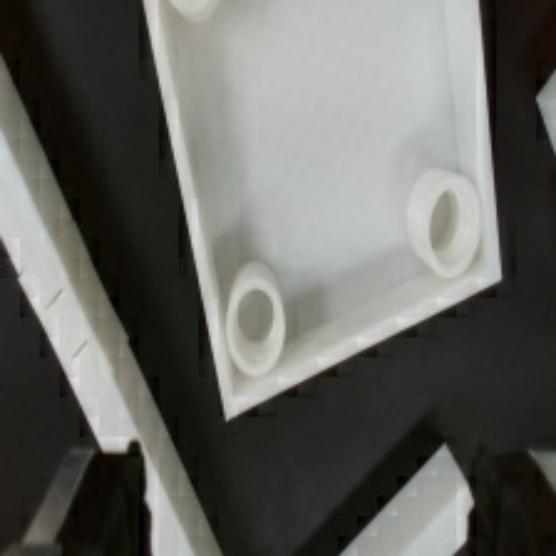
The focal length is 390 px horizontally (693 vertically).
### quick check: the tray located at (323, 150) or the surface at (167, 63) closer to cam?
The surface at (167, 63) is the nearer one.

